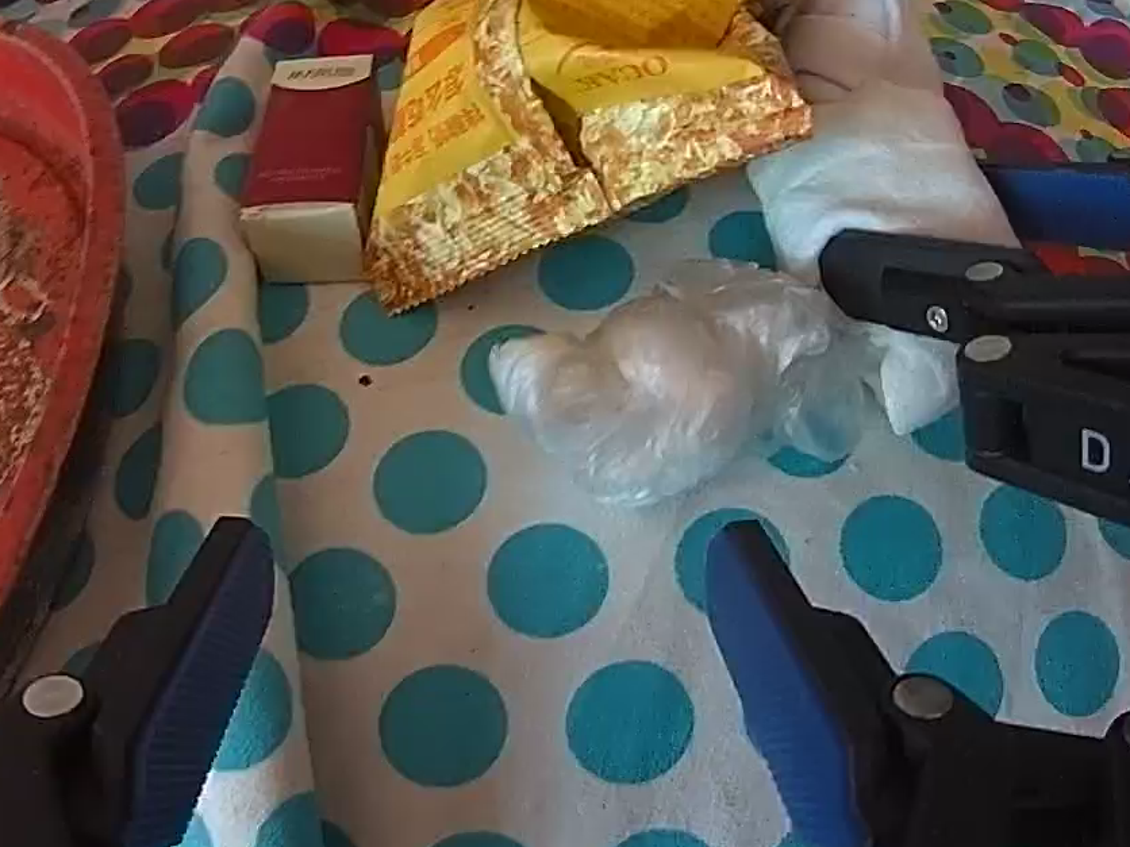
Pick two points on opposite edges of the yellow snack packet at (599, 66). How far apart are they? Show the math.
True size ≈ 7.3 cm
Endpoints: (383, 160), (745, 3)
Apparent size = √((745 - 383)² + (160 - 3)²) = 395 px
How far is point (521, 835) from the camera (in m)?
0.114
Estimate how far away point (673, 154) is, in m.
0.122
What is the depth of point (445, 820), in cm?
11.6
